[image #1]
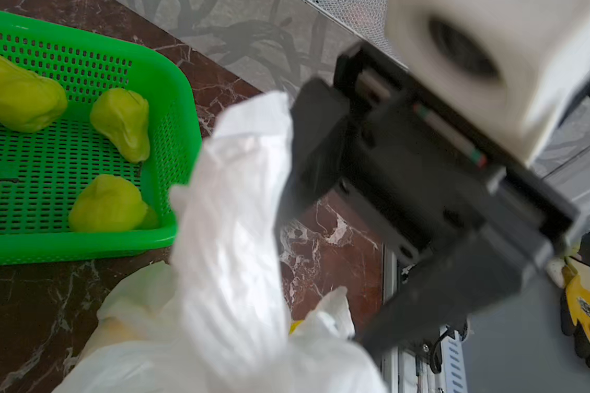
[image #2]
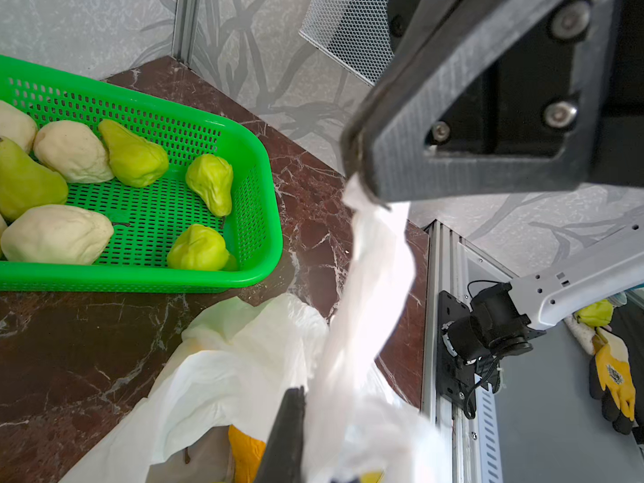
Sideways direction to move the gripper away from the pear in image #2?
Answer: right
